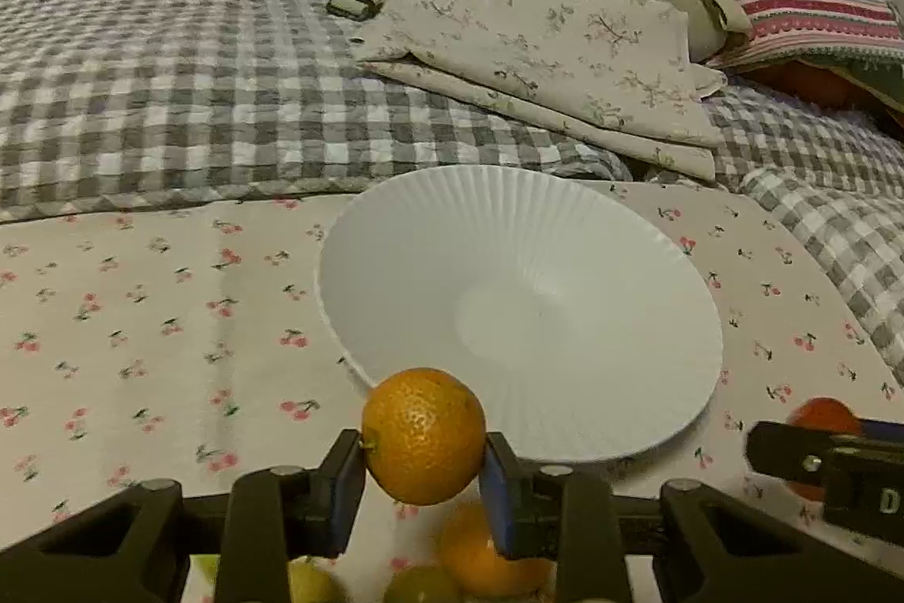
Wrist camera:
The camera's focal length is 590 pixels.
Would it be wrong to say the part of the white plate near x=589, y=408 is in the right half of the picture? no
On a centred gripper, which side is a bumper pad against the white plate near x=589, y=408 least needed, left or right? left
